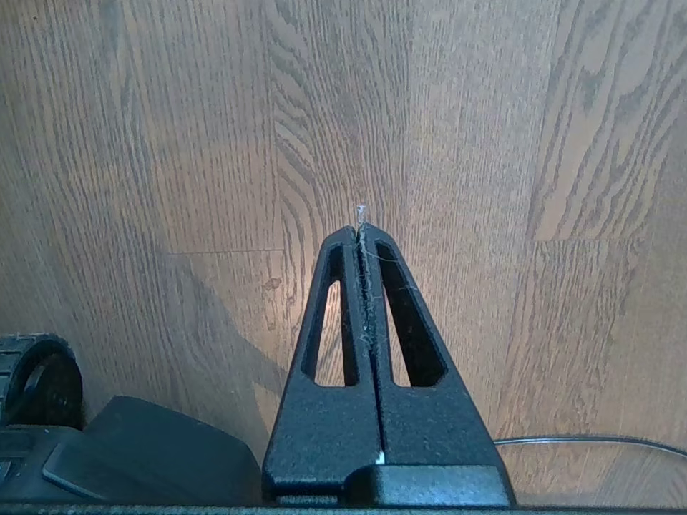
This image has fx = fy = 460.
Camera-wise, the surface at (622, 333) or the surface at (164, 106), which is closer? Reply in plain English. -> The surface at (164, 106), I think.
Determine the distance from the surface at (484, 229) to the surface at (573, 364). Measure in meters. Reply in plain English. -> I get 0.206 metres.
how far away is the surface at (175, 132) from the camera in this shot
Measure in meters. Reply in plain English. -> Depth: 0.428 metres.
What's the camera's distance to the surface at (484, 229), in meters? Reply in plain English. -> Its depth is about 0.473 metres.
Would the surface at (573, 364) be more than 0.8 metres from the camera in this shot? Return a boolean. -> false
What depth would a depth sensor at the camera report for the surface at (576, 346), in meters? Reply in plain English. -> It's roughly 0.533 metres from the lens.
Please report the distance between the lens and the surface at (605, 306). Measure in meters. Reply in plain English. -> Looks like 0.515 metres.
